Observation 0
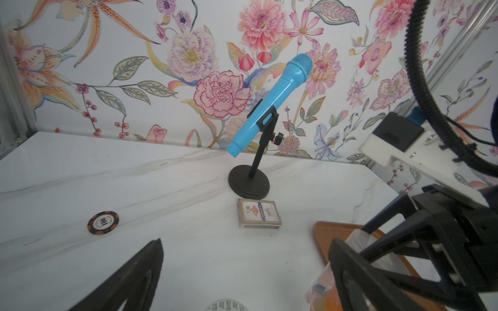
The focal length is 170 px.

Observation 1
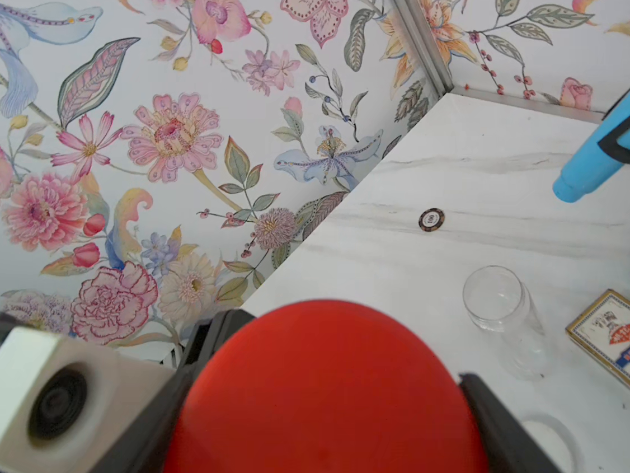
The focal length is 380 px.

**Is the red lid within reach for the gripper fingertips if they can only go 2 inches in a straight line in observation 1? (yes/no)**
Yes.

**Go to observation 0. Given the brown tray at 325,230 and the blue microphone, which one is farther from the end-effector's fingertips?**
brown tray

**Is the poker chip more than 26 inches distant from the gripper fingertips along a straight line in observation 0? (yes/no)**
No.

